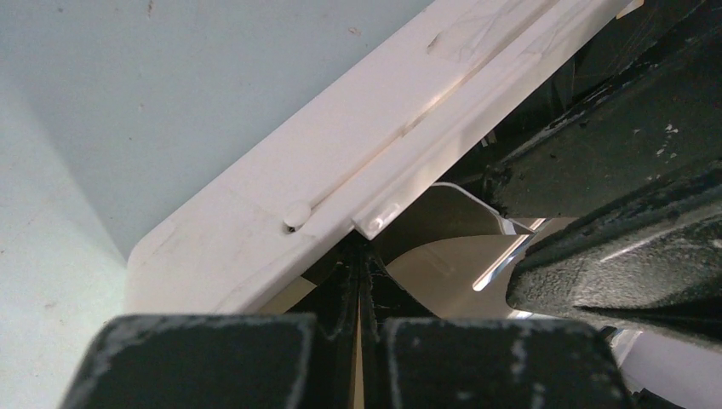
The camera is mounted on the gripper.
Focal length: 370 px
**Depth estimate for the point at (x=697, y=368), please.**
25.3 inches.

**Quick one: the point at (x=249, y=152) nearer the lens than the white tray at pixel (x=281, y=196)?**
No.

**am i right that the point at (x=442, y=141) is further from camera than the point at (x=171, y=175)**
No.

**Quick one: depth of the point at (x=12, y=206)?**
3.6 inches.

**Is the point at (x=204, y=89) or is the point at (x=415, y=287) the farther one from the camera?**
The point at (x=415, y=287).

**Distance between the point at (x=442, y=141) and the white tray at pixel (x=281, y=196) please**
1.6 inches.

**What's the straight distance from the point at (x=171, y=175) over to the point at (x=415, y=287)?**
3.8 inches.

